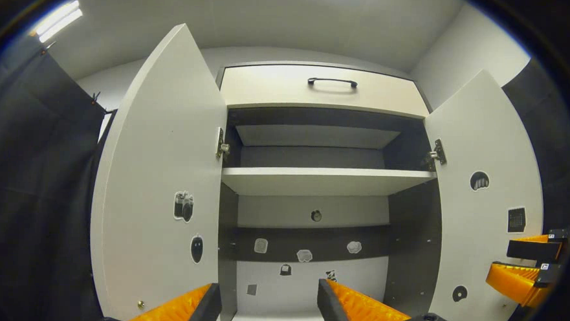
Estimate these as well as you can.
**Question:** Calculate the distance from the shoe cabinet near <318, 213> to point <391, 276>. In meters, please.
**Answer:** ~0.272 m.

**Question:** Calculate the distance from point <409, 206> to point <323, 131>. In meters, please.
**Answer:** ~0.267 m.

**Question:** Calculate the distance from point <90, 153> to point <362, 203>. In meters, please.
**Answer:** ~1.067 m.

